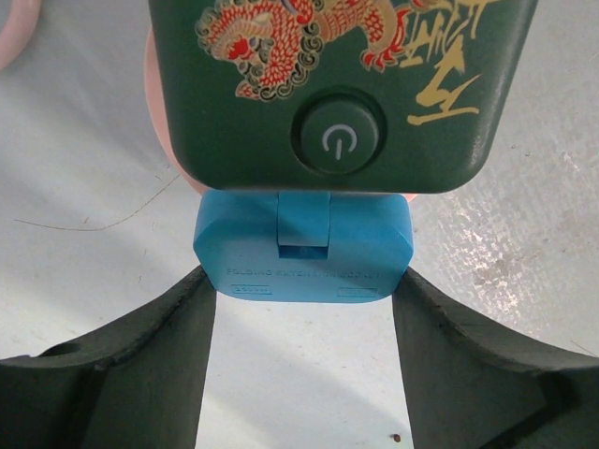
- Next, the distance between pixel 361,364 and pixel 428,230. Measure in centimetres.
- 11 cm
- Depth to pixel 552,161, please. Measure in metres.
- 0.17 m
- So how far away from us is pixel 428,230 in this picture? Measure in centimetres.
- 19 cm
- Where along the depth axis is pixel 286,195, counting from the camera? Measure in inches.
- 4 in
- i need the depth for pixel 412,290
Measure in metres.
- 0.12 m
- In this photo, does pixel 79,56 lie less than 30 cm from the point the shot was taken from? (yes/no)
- yes
